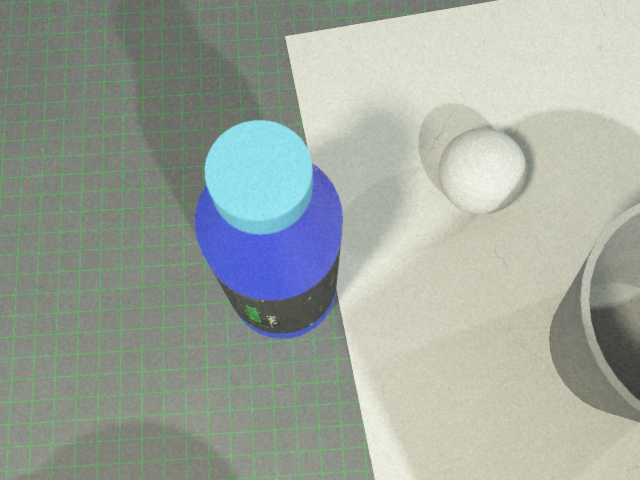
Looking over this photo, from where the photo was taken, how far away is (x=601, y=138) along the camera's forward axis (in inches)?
14.60

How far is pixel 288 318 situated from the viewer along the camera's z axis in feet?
0.968

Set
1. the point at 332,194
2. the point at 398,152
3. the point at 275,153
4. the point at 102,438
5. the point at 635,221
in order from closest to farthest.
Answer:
the point at 275,153, the point at 332,194, the point at 635,221, the point at 102,438, the point at 398,152

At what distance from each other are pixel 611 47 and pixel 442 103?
94mm

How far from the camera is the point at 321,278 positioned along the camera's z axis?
0.260m

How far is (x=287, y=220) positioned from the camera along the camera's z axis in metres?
0.212

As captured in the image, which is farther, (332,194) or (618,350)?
(618,350)

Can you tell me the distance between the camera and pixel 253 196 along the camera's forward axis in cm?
20.6

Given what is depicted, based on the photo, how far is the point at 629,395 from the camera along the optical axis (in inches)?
10.01

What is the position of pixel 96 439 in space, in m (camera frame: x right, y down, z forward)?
(-0.099, 0.088, 0.331)

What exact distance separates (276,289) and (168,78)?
180 mm

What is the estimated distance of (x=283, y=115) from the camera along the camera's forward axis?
0.375 m

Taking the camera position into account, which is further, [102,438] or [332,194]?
[102,438]

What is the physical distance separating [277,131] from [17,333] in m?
0.198

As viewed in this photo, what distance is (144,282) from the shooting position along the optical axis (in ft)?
1.151

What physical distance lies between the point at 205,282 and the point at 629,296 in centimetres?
19.7

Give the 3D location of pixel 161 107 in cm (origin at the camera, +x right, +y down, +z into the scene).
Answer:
(-8.0, -6.7, 37.6)
